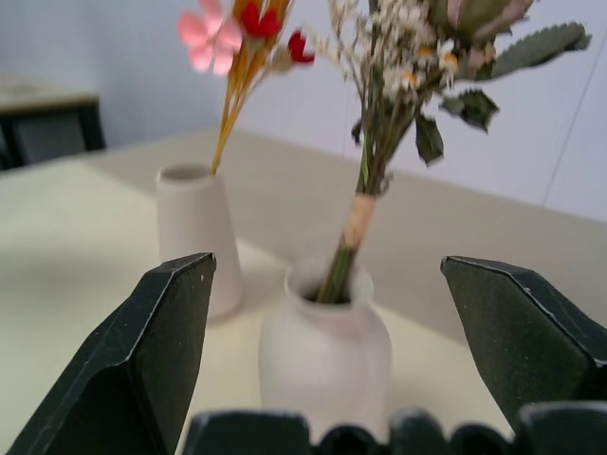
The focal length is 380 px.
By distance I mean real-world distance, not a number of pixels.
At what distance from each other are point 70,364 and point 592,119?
69.6 cm

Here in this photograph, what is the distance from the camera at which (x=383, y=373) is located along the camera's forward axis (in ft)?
0.638

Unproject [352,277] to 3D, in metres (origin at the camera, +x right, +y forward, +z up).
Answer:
(0.030, 0.208, -0.028)

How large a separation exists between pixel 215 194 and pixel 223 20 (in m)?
0.135

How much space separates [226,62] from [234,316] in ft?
0.780

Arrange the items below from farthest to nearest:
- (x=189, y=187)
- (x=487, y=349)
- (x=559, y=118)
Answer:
(x=559, y=118)
(x=189, y=187)
(x=487, y=349)

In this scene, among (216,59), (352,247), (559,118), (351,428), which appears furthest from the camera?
(559,118)

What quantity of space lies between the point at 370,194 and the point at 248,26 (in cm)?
13.7

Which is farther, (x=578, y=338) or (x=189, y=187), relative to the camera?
(x=189, y=187)

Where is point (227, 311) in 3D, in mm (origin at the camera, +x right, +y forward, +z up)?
(-67, 355, -80)

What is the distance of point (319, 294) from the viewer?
0.212m

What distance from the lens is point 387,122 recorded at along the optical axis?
6.42 inches

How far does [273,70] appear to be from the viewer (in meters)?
0.268

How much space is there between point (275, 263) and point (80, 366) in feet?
1.320

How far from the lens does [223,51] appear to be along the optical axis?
24.5 centimetres

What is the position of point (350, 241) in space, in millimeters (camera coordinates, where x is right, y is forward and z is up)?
(27, 198, -8)

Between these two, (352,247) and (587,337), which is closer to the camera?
(587,337)

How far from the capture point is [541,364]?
0.221 ft

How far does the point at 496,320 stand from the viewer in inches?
3.14

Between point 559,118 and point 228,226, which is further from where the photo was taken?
point 559,118

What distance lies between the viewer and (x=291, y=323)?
201 mm

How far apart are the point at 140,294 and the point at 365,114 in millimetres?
135

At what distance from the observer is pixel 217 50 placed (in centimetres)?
24.5
